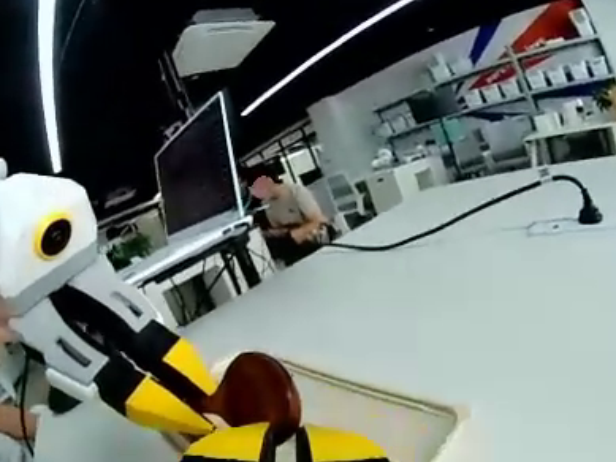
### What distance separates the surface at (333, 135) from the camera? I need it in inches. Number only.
231.0

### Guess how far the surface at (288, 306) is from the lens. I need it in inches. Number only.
16.9

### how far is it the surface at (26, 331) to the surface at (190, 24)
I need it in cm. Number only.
293.5

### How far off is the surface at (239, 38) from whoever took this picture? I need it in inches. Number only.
110.4

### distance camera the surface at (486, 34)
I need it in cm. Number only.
387.9

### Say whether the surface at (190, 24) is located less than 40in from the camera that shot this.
No.

